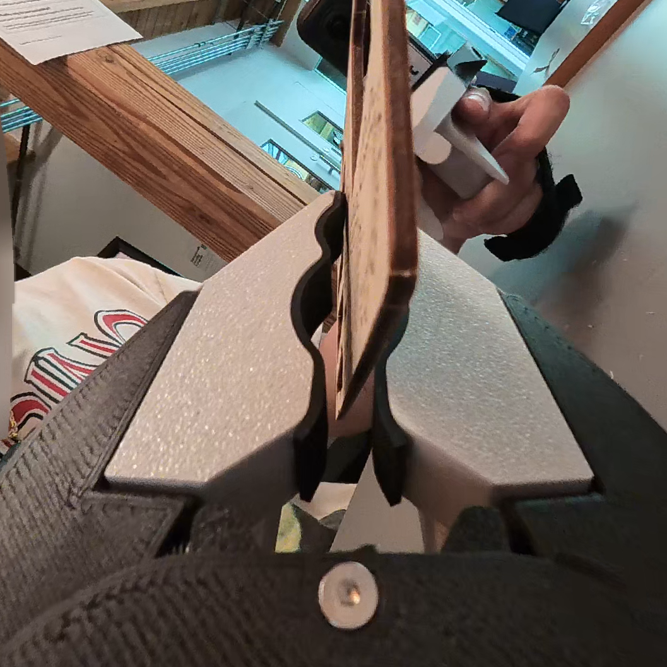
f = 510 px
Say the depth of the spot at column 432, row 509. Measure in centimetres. 7.8
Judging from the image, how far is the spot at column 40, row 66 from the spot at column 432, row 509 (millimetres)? 1167
